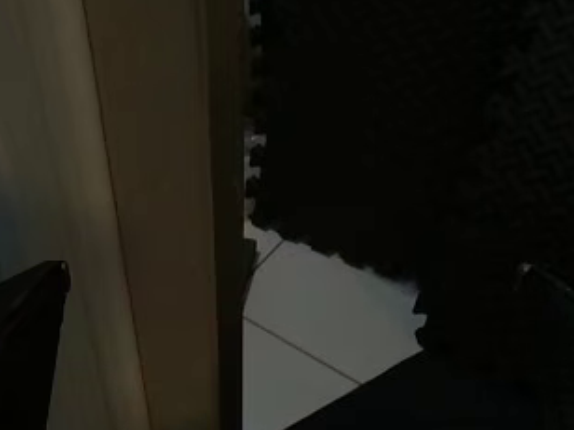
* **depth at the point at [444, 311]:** 0.914 m
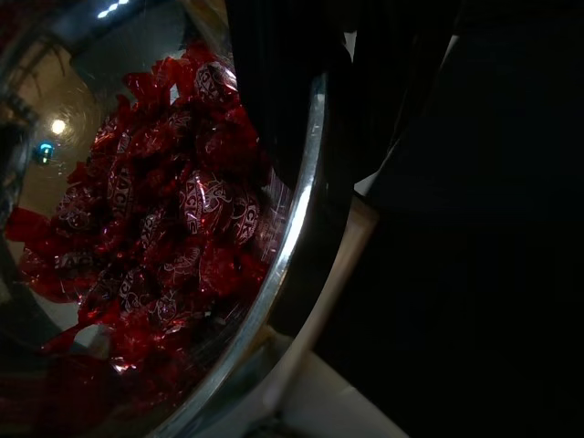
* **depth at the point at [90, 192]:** 0.164 m
